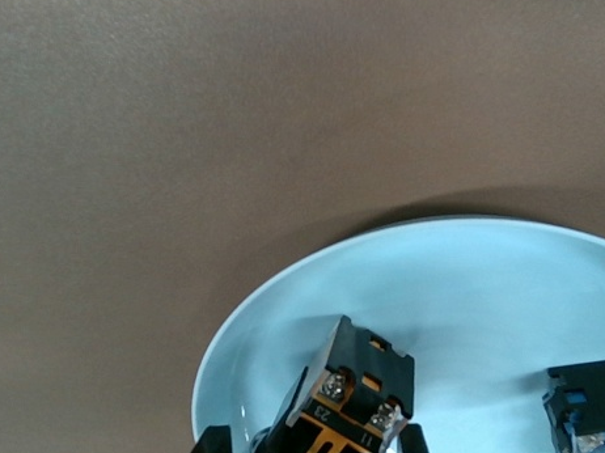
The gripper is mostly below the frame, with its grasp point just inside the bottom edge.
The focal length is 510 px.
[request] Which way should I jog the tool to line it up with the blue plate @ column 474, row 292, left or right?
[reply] It's right for the blue plate @ column 474, row 292.
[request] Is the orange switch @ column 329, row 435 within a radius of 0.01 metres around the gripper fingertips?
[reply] no
